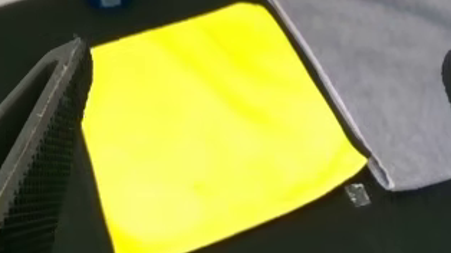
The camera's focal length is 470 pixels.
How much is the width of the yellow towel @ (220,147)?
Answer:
From the image, the width of the yellow towel @ (220,147) is estimated at 28.4 centimetres.
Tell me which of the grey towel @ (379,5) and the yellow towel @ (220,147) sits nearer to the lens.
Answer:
Between the grey towel @ (379,5) and the yellow towel @ (220,147), the lens is nearest to the yellow towel.
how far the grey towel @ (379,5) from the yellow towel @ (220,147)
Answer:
In the real scene, the grey towel @ (379,5) and the yellow towel @ (220,147) are separated by 31.7 centimetres, point to point.
